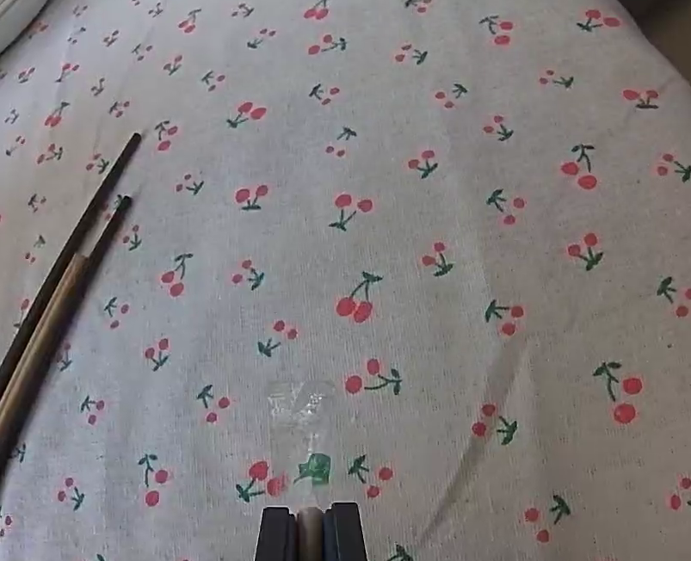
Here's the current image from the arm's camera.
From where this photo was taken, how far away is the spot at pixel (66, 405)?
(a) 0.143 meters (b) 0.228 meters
(b) 0.228 meters
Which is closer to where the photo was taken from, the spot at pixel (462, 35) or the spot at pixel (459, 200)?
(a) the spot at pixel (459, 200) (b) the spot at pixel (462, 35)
(a) the spot at pixel (459, 200)
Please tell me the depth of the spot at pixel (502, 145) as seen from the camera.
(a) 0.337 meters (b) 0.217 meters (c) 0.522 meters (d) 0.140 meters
(b) 0.217 meters
